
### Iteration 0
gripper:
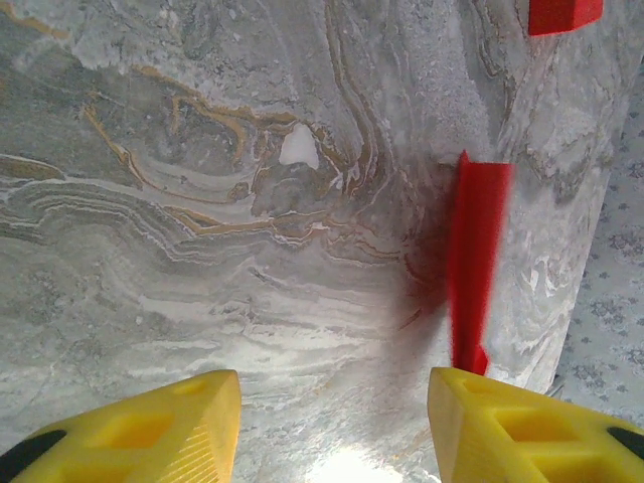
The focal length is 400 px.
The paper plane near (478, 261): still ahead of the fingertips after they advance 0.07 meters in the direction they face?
Yes.

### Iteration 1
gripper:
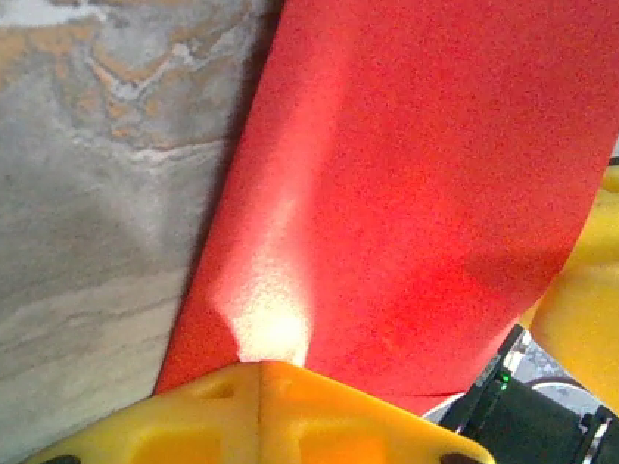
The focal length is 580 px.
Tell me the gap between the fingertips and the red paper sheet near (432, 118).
About 0.052 meters.

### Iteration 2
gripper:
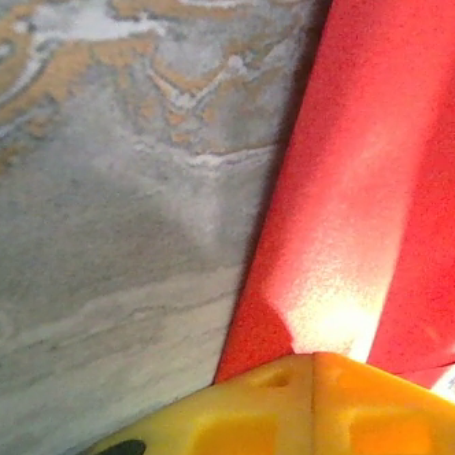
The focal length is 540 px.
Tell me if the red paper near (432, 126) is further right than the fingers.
Yes.
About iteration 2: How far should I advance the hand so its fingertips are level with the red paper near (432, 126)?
About 0.015 meters.
